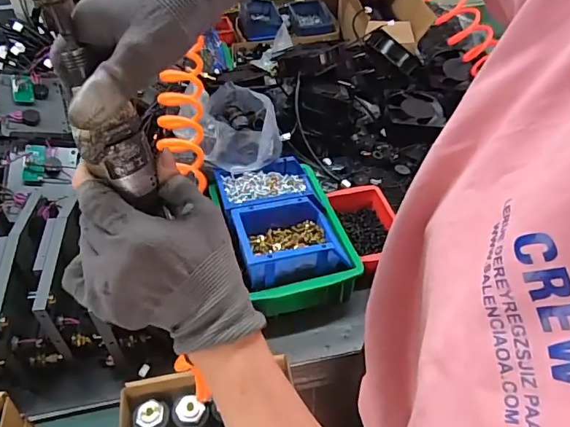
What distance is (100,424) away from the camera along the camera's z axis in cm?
56.5

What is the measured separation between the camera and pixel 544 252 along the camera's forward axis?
219mm

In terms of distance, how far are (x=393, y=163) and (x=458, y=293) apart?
59.8 cm

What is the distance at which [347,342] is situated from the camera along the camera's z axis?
665 mm

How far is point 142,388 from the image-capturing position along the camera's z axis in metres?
0.536

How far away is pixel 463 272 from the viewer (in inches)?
10.70

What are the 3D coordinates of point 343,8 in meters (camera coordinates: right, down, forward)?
(0.147, -0.529, 1.147)

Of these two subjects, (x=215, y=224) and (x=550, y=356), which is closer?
(x=550, y=356)

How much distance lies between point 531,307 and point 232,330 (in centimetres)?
15.6

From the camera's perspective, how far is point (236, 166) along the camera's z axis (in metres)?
0.735

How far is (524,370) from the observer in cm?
22.6

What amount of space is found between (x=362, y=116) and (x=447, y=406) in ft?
2.414

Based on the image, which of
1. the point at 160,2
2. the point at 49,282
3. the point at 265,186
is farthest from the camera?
the point at 265,186

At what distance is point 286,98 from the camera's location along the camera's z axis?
3.014 feet

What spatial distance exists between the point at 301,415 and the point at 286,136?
563mm

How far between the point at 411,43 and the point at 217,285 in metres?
0.927

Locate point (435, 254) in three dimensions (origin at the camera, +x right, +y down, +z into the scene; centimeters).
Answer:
(9.4, 2.4, 31.2)

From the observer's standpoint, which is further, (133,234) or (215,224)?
(215,224)

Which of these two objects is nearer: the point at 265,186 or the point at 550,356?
the point at 550,356

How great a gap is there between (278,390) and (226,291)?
6.5 centimetres

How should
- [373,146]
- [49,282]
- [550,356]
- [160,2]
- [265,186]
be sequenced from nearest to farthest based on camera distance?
[550,356], [160,2], [49,282], [265,186], [373,146]

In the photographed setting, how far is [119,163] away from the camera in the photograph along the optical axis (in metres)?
0.276

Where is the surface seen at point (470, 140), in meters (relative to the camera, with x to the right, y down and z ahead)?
(0.116, -0.048, 0.302)
